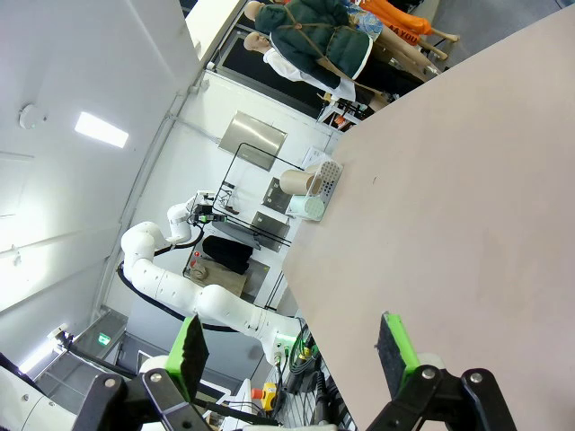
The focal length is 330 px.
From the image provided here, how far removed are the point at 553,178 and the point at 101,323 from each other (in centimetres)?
478.4

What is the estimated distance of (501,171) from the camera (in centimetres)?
31.4

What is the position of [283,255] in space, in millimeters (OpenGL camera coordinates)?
(-78, -365, -4360)

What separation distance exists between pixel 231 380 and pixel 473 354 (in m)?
4.706

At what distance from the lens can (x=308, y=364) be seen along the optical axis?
34.59 inches

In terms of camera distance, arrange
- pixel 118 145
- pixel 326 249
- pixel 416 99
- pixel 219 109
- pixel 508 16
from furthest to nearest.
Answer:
1. pixel 219 109
2. pixel 118 145
3. pixel 508 16
4. pixel 326 249
5. pixel 416 99

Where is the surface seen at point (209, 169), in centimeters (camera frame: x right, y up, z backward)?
(-100.8, 74.6, -403.9)

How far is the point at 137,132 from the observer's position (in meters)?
3.060

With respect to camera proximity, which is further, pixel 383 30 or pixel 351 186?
pixel 383 30

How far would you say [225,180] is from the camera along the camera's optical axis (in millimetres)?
4107

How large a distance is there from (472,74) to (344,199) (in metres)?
0.482

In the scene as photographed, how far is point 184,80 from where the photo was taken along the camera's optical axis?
3.569 m

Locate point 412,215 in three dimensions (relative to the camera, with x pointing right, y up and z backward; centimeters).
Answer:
(19.0, 1.9, -48.1)

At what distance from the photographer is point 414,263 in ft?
1.388

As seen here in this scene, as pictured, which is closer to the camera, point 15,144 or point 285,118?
point 15,144

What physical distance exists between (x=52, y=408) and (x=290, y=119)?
4173 mm

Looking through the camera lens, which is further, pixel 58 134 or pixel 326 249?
pixel 58 134

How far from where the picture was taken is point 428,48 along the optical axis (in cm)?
246.0

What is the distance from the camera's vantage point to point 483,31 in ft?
6.132

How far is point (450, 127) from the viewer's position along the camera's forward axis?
1.511 ft

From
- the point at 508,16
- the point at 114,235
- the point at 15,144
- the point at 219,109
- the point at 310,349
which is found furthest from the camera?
the point at 219,109

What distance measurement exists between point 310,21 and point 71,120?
1775 millimetres

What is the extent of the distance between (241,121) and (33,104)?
2838mm
